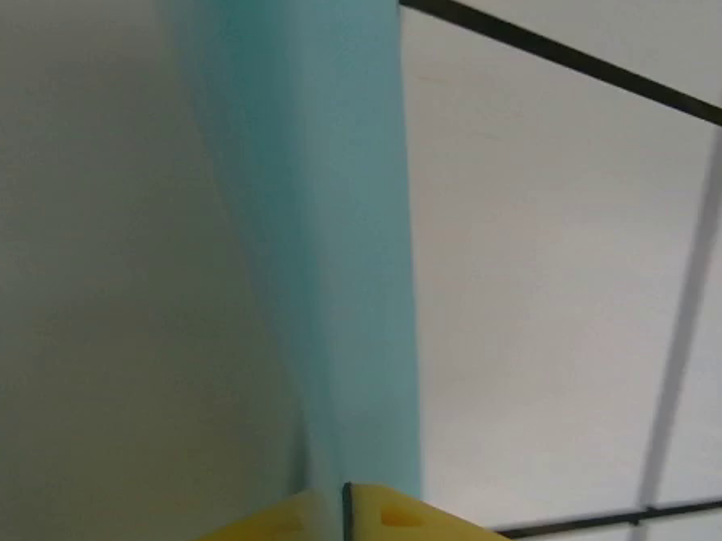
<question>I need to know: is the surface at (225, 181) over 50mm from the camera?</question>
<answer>yep</answer>
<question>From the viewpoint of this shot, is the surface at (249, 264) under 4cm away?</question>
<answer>nope</answer>
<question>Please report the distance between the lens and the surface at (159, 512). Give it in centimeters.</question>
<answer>10cm</answer>
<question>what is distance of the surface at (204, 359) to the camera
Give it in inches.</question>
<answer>4in</answer>
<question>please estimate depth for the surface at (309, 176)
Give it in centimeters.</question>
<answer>10cm</answer>
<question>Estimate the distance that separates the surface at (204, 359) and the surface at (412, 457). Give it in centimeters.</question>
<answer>5cm</answer>
